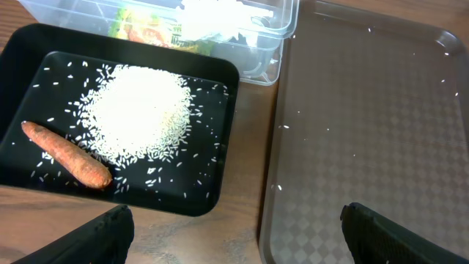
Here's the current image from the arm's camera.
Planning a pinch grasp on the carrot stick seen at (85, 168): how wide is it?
2.3 centimetres
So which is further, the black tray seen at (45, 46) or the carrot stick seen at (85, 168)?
the black tray
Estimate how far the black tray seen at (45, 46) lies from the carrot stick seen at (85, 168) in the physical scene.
18.4 centimetres
